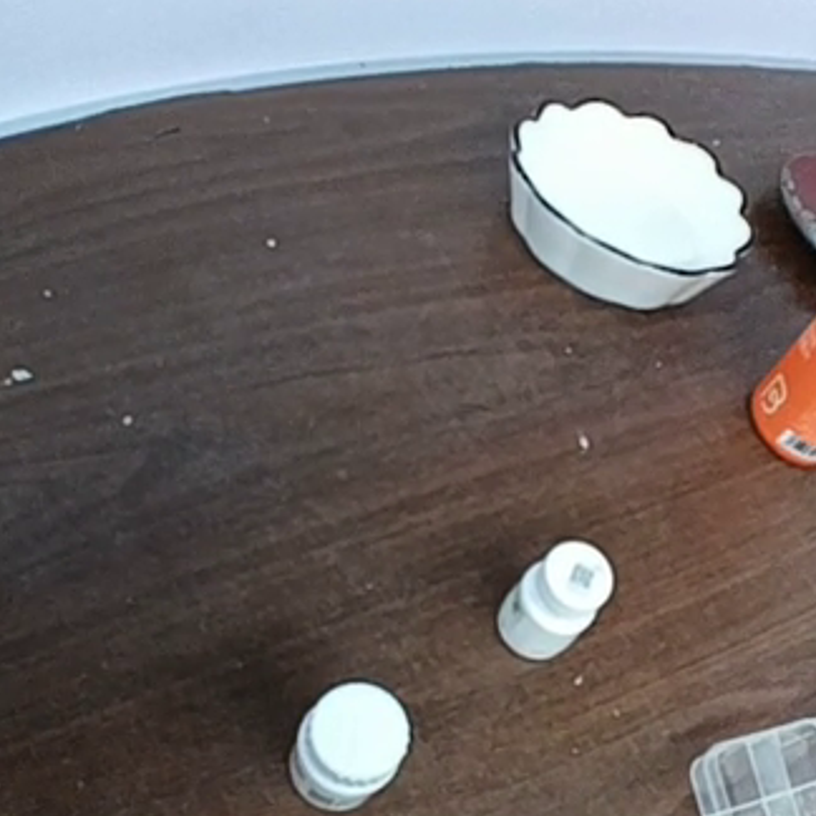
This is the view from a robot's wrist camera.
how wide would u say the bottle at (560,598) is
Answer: 2.9 cm
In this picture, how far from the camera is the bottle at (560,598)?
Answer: 28.3 cm
